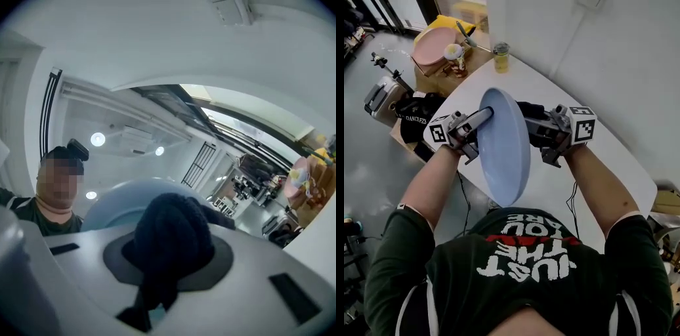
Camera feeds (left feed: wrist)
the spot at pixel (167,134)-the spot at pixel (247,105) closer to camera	spot at pixel (247,105)
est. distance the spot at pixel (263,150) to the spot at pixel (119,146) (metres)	4.71
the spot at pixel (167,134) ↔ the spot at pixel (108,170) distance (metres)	3.41
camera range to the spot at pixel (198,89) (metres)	1.15
